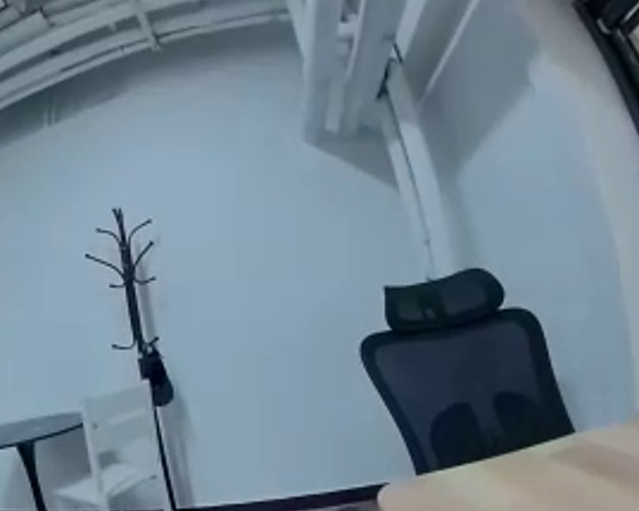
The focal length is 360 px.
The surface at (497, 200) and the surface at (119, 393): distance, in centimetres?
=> 167.0 cm
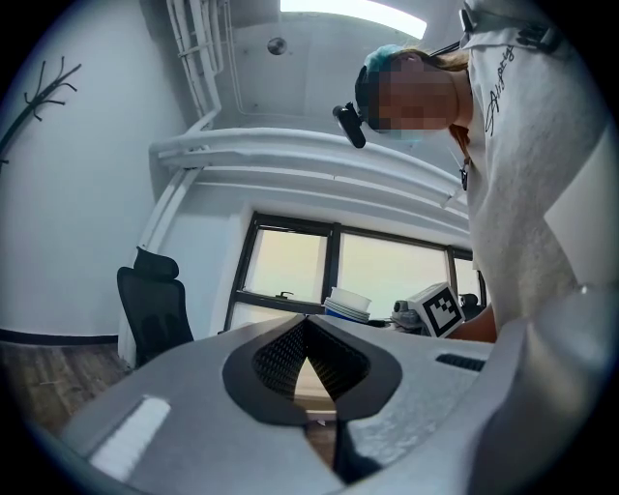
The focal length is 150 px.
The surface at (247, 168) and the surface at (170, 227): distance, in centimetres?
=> 100.5 cm
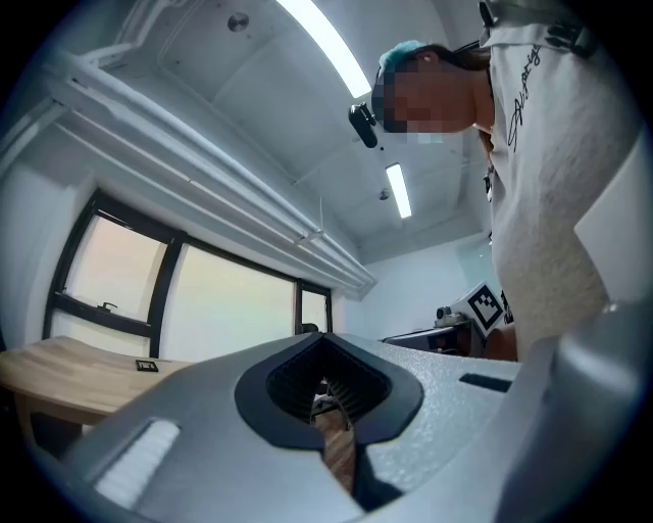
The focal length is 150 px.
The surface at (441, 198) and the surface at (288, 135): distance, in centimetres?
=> 329.1 cm
